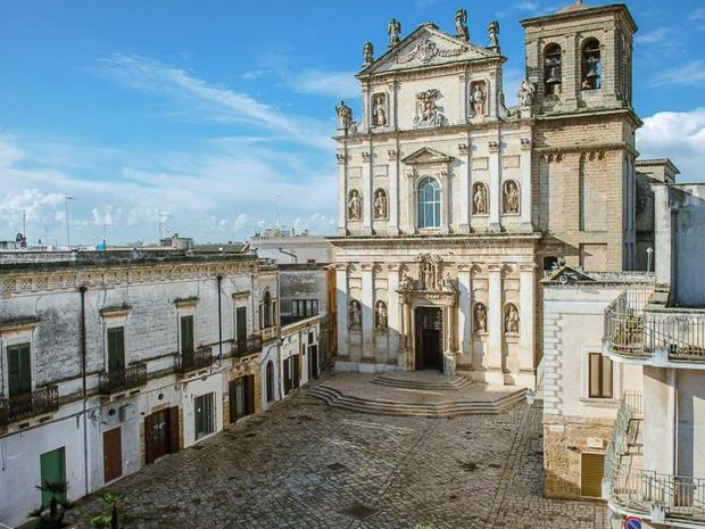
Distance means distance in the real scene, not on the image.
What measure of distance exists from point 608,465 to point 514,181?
21.6 meters

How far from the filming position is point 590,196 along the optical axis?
31.1 meters

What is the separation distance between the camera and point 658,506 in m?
10.3

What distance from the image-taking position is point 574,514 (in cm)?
1838

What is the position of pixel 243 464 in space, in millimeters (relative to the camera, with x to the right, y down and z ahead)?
(-3761, 6925, 22857)

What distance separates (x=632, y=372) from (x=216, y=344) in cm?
1550

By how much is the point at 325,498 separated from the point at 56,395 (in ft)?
27.9

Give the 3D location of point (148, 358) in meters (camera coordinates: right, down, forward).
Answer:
(-7.14, 3.30, 23.02)

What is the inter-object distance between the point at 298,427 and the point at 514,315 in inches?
475

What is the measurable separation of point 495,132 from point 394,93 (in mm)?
5862

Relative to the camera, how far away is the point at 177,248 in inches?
1341

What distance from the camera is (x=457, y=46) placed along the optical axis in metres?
33.1

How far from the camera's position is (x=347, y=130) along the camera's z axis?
1412 inches

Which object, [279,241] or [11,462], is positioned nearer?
[11,462]

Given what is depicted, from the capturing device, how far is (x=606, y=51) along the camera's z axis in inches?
1210

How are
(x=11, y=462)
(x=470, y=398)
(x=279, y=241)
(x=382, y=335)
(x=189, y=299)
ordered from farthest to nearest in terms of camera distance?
(x=279, y=241), (x=382, y=335), (x=470, y=398), (x=189, y=299), (x=11, y=462)

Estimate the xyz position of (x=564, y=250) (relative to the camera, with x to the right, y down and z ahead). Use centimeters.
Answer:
(1000, -64, 3158)

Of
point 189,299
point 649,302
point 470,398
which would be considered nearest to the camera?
point 649,302

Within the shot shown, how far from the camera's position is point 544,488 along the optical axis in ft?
66.0

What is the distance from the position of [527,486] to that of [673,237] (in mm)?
10827

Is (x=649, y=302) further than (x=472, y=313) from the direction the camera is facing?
No

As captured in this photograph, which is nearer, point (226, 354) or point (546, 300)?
point (546, 300)

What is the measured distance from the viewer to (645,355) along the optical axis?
10354mm
